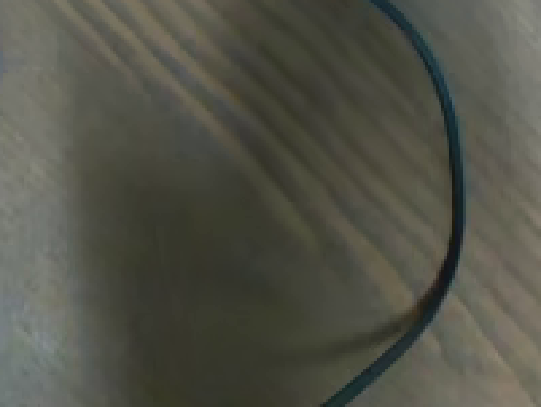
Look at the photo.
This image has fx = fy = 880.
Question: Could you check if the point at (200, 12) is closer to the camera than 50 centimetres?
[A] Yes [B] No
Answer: A

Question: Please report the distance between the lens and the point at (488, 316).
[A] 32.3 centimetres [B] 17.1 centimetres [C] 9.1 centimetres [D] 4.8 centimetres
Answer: A

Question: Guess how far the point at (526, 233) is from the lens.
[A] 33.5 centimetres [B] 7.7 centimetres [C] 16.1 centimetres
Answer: A

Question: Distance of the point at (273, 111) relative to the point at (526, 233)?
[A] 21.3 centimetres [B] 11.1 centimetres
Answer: B

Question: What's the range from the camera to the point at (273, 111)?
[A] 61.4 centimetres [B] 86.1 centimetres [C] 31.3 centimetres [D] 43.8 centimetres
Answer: C

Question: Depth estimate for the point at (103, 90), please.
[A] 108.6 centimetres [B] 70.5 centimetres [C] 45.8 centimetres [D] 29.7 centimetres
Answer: D

